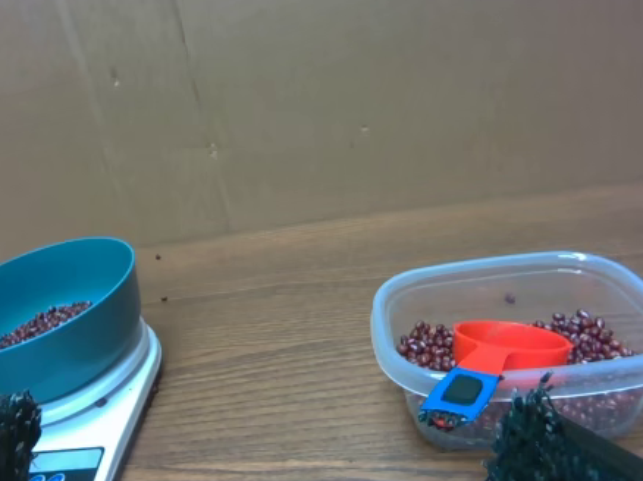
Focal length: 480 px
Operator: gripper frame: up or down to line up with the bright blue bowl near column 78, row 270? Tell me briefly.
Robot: Move the gripper down.
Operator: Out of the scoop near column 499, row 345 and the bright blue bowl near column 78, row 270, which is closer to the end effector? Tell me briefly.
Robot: The scoop is nearer.
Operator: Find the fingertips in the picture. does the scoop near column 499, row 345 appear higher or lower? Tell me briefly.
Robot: The scoop near column 499, row 345 is higher in the picture.
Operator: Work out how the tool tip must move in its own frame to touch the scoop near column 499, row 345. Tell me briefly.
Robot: Shift 0.131m right, 0.096m down and 0.156m forward.
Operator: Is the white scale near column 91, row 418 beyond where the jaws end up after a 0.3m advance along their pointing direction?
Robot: nope
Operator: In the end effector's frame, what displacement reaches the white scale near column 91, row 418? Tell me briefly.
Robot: Move the gripper 0.131m left, 0.185m down and 0.187m forward.
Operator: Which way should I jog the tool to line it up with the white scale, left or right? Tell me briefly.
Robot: Left!
